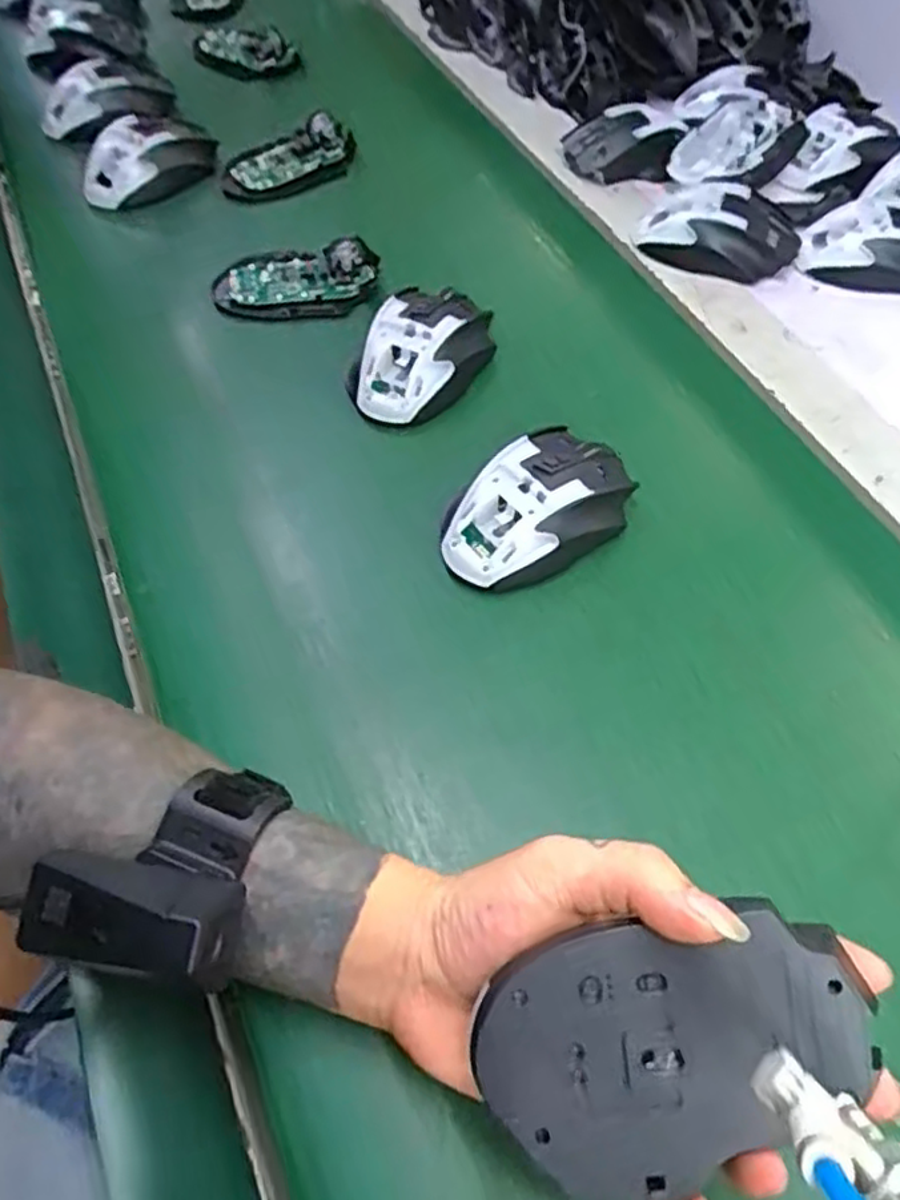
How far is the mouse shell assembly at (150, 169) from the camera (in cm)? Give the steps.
Edges: (84, 163), (215, 163)
True size ~ 9.9 cm
Apparent size = 215 - 84 = 131 px
Focal length ~ 820 px
Distance from the camera = focal length * true size / apparent size = 820 * 9.9 / 131 = 62.0 cm
